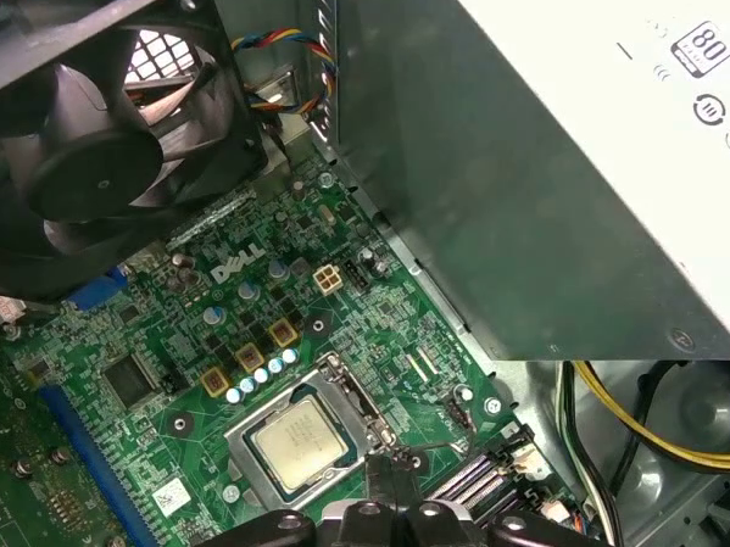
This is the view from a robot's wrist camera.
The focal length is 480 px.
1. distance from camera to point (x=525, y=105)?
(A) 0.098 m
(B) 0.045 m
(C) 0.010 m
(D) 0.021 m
(A) 0.098 m
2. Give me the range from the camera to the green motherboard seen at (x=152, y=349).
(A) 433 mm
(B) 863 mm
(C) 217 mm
(C) 217 mm
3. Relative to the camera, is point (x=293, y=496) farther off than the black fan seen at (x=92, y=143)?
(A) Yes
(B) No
(A) Yes
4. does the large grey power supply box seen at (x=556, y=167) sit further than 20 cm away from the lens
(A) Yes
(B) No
(B) No
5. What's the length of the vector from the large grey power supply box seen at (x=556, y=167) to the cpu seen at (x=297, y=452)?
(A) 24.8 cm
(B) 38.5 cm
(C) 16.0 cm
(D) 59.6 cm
(C) 16.0 cm
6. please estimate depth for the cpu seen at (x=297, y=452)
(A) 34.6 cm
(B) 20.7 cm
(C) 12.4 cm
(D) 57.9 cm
(B) 20.7 cm
